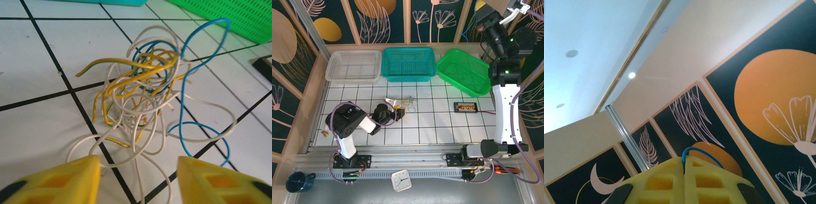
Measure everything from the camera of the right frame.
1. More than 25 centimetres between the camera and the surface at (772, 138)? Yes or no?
Yes
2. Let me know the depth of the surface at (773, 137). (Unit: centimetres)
Depth: 48.4 centimetres.
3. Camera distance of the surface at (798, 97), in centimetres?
The depth is 41.3 centimetres.
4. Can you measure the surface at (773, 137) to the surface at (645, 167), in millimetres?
approx 707 millimetres
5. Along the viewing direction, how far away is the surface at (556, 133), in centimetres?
77.0 centimetres or so.
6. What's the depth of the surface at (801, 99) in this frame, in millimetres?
411 millimetres.
